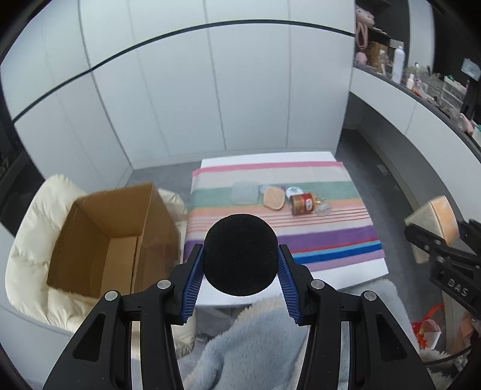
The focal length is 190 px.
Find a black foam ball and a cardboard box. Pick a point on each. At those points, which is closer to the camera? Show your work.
Black foam ball: at (241, 243), depth ≈ 11.3 cm
Cardboard box: at (117, 240), depth ≈ 53.8 cm
Depths: 11.3 < 53.8
Closer to the camera: black foam ball
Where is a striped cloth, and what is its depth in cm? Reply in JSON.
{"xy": [339, 238], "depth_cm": 45.6}
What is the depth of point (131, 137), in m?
1.254
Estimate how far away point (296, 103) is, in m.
1.071
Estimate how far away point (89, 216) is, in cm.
44.1
